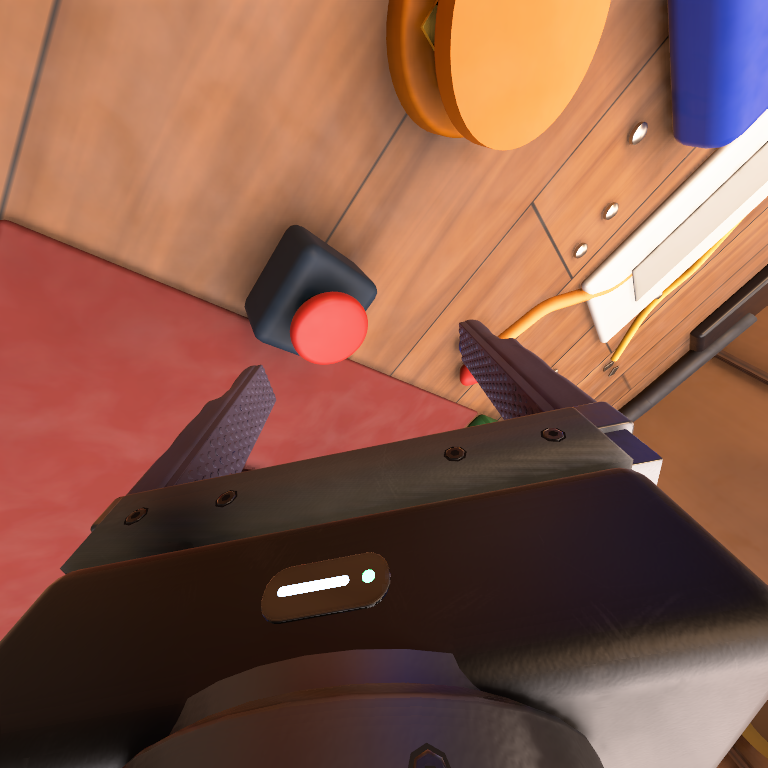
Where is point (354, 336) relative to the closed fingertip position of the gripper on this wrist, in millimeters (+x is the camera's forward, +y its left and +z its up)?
(16, 7, 17)

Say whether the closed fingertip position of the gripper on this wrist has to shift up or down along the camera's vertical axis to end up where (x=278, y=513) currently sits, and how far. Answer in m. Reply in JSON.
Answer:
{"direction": "down", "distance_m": 0.038}

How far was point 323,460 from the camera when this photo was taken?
7.6cm

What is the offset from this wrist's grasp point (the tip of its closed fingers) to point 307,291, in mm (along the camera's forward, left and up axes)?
(7, 34, 43)

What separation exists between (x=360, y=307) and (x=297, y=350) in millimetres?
45

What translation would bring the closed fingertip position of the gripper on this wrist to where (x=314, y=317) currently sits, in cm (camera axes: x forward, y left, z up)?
(-0.5, 2.7, 2.5)

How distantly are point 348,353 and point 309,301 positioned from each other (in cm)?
4.3

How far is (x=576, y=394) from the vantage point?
3.79 inches

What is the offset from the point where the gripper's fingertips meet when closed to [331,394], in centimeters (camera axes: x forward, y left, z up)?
(13.3, 4.0, -2.2)

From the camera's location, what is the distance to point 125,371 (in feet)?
0.71

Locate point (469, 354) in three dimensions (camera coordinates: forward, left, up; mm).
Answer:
(165, -44, 15)

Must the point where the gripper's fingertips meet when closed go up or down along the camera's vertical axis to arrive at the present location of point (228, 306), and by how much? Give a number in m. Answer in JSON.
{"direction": "up", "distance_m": 0.042}

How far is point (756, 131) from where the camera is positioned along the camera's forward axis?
1.128 feet

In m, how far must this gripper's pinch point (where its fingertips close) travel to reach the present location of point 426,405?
0.23

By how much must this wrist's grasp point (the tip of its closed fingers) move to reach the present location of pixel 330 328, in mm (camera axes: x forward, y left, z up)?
(4, 20, 20)

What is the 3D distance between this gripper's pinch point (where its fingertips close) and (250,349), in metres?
0.11

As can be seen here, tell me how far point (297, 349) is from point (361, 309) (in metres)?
0.04

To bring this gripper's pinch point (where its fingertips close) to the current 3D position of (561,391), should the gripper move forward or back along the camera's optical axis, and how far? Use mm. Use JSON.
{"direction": "back", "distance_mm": 86}

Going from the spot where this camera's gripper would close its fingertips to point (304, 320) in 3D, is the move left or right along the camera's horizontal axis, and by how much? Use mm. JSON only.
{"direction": "left", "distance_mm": 32}

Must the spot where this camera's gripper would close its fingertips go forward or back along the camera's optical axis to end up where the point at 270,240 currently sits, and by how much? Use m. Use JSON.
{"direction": "forward", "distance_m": 0.025}
